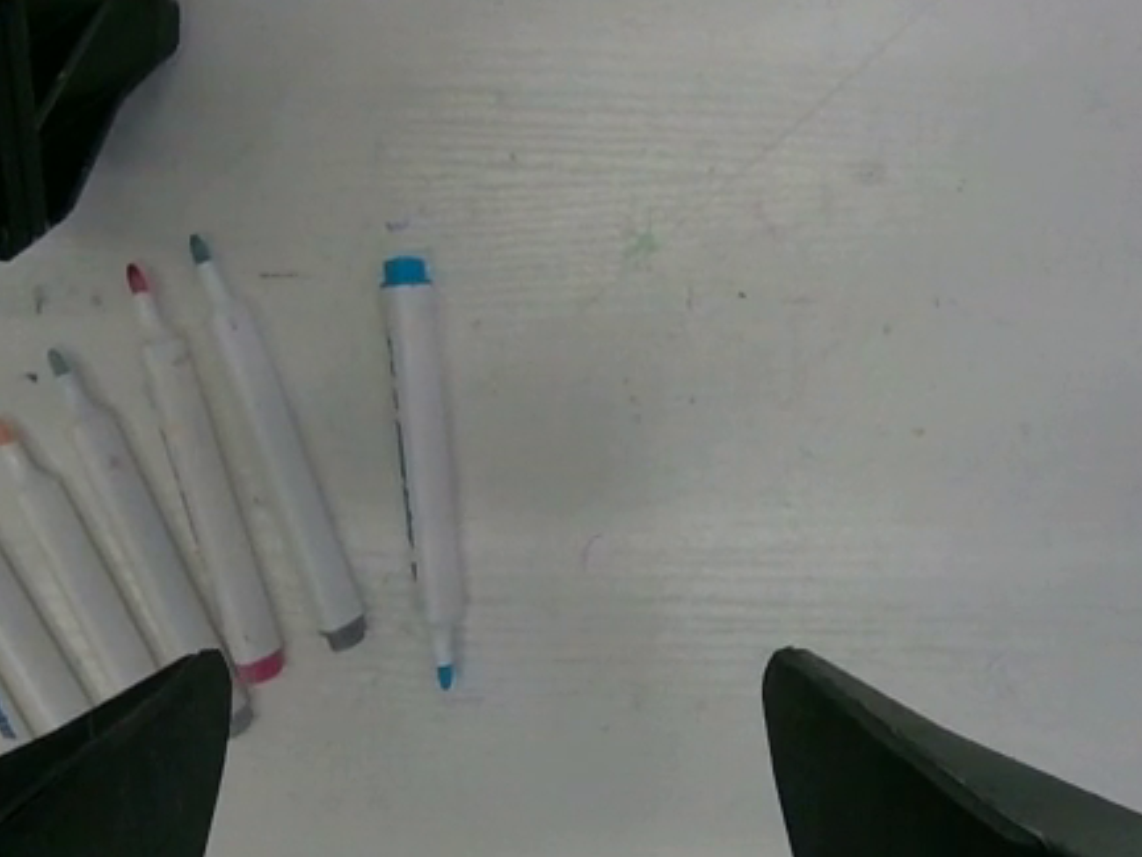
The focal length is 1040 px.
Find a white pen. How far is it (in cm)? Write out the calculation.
Pixel: (291, 481)
Edge pixels: (201, 238), (352, 644)
Apparent span = √((352 - 201)² + (644 - 238)²) = 433 px
Physical span ≈ 11.3 cm
Depth = focal length × physical span / apparent span = 1040 × 11.3 / 433 = 27.1 cm
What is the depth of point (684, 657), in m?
0.281
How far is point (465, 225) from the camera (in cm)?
26.2
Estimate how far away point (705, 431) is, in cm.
27.0
